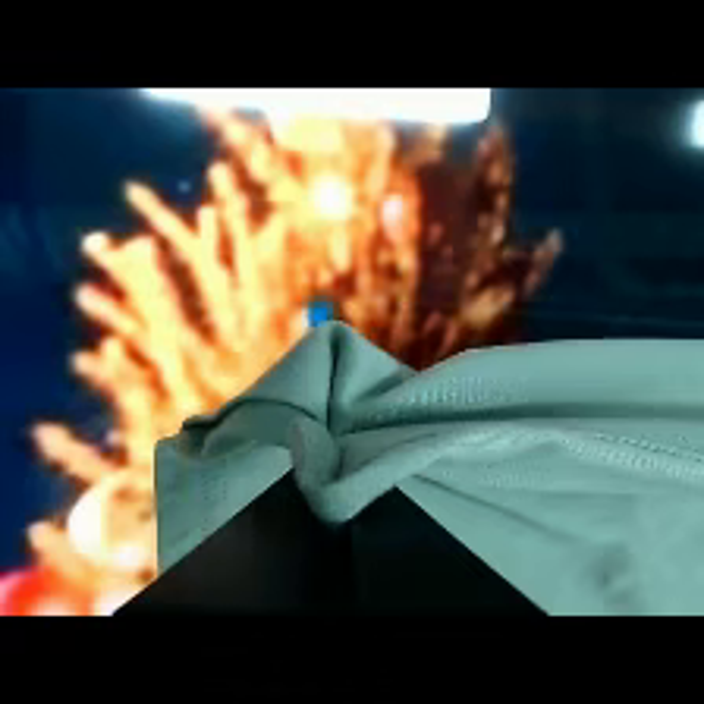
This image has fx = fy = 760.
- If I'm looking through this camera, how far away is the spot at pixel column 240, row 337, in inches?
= 8
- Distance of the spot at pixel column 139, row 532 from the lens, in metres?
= 0.22
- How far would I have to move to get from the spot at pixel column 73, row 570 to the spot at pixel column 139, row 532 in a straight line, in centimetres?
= 2
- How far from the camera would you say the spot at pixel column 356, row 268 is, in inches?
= 9
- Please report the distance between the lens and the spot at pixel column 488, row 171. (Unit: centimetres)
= 22
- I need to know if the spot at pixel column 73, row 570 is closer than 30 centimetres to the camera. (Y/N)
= Y.
